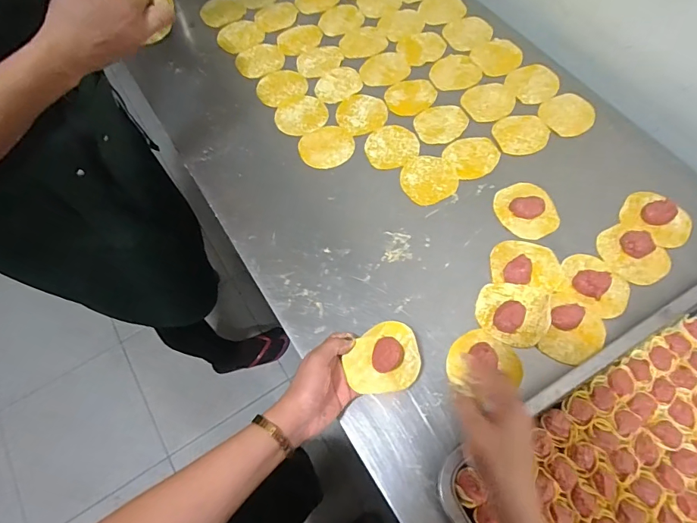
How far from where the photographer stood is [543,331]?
503mm

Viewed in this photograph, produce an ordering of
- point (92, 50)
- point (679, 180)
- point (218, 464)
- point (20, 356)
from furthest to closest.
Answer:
point (20, 356) > point (679, 180) > point (92, 50) > point (218, 464)

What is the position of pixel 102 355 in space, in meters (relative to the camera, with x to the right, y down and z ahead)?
(-0.823, 0.313, 1.396)

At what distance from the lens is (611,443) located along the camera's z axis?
0.43 metres

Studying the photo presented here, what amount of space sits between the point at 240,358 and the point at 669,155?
1.09m

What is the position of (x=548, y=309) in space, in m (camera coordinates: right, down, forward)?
(0.238, 0.057, 0.508)

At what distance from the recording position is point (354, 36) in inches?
29.11

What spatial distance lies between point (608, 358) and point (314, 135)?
48.3cm

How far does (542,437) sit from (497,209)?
11.49 inches

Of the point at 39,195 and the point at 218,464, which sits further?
the point at 39,195

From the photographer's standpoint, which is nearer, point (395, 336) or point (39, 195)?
point (395, 336)

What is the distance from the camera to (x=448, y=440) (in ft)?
1.51

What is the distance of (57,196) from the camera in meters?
0.55

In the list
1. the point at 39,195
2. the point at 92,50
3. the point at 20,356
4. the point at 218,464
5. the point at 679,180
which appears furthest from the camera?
the point at 20,356

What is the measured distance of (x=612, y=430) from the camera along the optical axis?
17.16 inches

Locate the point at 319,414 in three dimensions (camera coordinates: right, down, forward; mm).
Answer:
(-30, 154, 424)

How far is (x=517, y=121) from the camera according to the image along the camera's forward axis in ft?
2.13

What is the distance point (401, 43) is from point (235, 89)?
0.29 m

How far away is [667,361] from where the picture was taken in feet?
1.53

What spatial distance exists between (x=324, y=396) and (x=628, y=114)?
636 mm

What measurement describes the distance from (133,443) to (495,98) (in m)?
1.52

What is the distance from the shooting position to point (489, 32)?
0.73 metres

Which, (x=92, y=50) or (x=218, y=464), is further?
(x=92, y=50)
